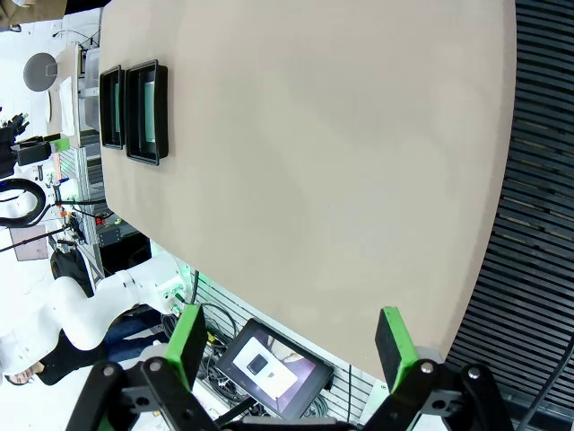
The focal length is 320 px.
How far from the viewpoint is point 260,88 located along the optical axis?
0.374 m

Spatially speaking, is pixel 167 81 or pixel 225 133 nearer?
pixel 225 133

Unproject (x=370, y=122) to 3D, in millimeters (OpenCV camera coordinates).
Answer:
(83, -100, 296)

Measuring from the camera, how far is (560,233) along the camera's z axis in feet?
0.613

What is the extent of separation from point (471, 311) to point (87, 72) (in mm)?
2139

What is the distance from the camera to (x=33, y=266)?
7.565ft

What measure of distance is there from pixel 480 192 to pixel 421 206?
0.060 metres

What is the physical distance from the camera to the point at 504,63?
7.76 inches

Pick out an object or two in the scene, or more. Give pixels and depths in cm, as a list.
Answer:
- long ribbed rack [538,224]: 19.9 cm

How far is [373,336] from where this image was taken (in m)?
0.362

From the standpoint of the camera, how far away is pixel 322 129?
0.335 meters

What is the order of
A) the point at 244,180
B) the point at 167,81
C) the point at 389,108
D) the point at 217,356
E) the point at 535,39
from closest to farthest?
the point at 535,39 → the point at 389,108 → the point at 244,180 → the point at 167,81 → the point at 217,356

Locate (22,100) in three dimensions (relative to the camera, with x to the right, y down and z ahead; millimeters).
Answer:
(-2472, -1170, 2112)

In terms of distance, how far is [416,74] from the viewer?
0.827 ft

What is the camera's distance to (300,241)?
0.399 m

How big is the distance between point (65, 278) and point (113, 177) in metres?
0.326

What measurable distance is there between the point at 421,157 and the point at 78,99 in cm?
169.0

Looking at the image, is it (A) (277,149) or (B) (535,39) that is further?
(A) (277,149)
